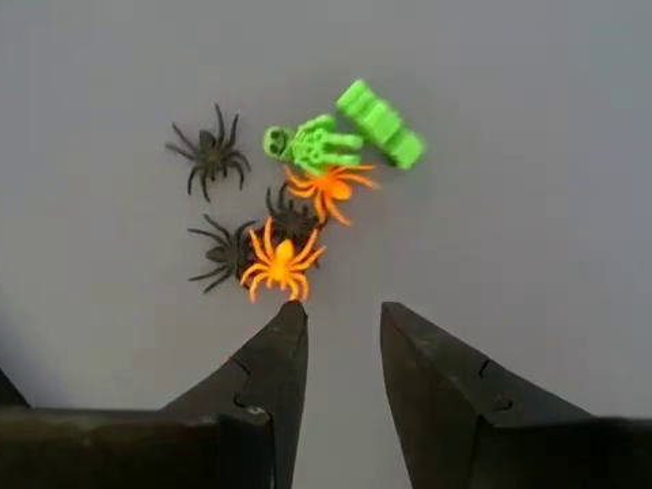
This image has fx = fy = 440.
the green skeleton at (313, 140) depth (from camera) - 15 cm.
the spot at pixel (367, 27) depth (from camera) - 16 cm.
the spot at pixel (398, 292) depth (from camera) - 17 cm.
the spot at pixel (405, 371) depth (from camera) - 8 cm.
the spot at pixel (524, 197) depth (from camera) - 16 cm.
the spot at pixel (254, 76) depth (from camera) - 16 cm.
